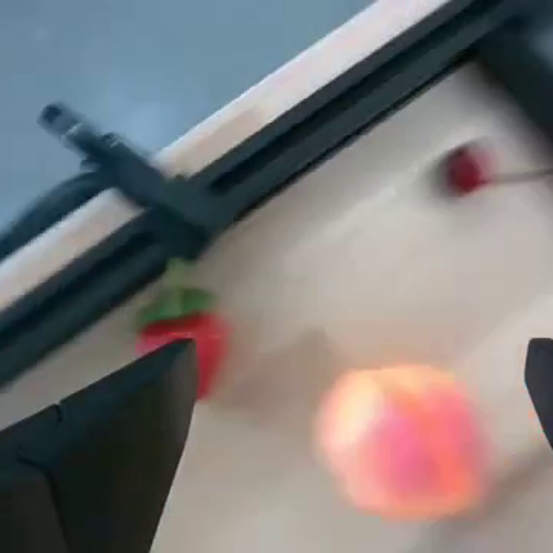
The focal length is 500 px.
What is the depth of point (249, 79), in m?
0.21
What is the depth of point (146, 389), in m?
0.08
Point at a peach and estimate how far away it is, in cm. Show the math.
Location: (401, 438)
Edges: (392, 366), (412, 519)
Size in pixels = √((412 − 392)² + (519 − 366)²) = 154 px
Real size ≈ 4.8 cm
Distance from the camera = focal length × real size ÷ size in pixels = 500 × 4.8 ÷ 154 = 15.6 cm
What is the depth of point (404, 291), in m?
0.20
